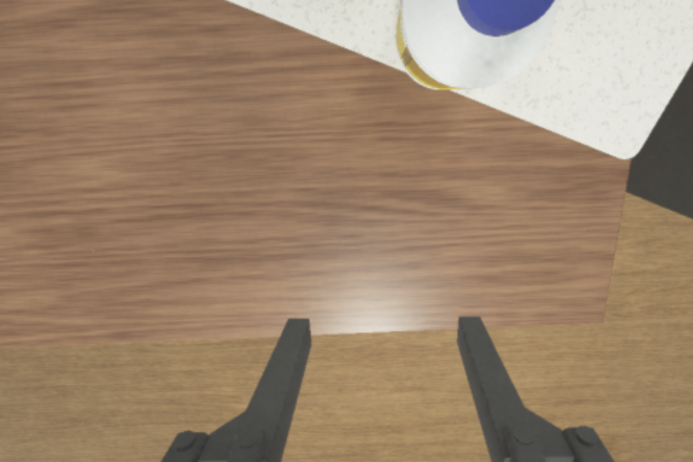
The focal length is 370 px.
Query: Still short of the spot at pixel (104, 63) after the jaws advance 9 centimeters straight ahead? Answer yes or no.
Result: Yes
Query: The spot at pixel (104, 63): left or right of the hand?
Result: Left
Query: Robot, is the spot at pixel (200, 337) under 10 centimeters from your finger tips? Answer yes or no.
Result: No
